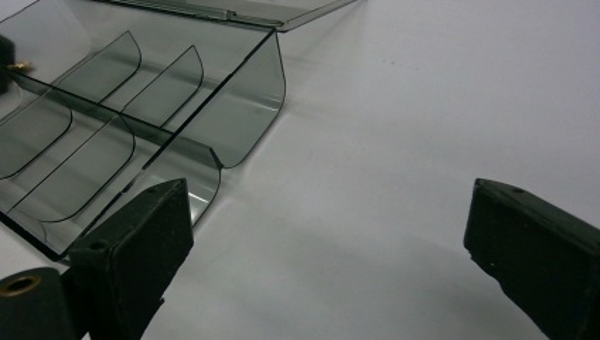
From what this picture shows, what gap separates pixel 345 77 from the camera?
0.592 ft

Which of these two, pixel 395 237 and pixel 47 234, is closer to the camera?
pixel 395 237

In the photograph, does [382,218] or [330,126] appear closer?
[382,218]

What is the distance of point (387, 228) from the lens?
12.4 cm

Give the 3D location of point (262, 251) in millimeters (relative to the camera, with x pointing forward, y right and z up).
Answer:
(126, -15, -33)

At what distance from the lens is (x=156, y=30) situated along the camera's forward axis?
0.186 metres

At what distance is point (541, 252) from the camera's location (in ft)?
0.213

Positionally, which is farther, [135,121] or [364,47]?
[364,47]

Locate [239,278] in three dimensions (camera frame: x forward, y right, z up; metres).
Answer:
(0.121, -0.023, -0.043)

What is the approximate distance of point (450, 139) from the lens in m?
0.144

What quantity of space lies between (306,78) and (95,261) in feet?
0.509

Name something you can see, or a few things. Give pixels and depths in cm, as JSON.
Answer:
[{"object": "box", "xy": [142, 133], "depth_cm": 16.2}]

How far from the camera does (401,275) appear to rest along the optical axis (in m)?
0.113

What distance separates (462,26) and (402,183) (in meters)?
0.126

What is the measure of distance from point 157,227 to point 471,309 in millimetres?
102

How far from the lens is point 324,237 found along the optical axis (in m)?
0.126

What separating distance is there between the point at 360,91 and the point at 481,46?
0.079 m

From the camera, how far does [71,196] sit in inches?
6.19
